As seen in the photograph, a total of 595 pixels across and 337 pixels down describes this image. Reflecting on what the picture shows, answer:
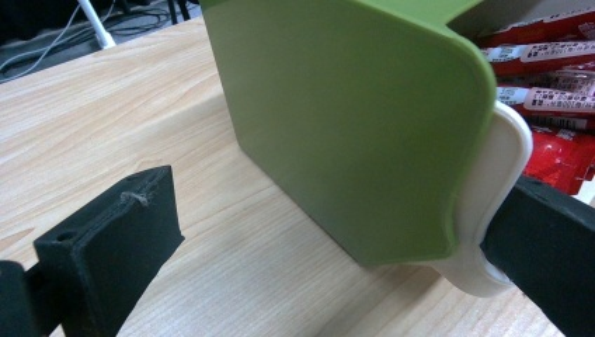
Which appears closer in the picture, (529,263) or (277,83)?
(529,263)

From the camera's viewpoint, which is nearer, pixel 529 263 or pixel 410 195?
pixel 529 263

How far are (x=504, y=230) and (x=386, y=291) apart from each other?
0.302 feet

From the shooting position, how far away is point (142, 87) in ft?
0.90

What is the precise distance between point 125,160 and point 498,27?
0.25m

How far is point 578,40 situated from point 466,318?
14.0cm

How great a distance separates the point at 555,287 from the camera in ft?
0.22

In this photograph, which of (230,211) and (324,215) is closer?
(324,215)

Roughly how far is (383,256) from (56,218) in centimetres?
19.9

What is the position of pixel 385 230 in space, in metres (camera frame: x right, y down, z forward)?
(0.035, 0.025, 0.123)

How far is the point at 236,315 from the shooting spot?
0.15 meters

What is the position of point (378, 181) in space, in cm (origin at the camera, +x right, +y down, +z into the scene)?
(2.9, 0.5, 10.8)

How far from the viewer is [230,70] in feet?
0.52

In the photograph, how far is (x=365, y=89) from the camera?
8.9 centimetres

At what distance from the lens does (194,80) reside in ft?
0.91

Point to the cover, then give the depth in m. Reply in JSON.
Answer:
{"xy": [351, 120], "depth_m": 0.101}

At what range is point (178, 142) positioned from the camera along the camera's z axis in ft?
0.75

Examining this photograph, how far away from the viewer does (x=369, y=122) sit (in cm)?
9.5
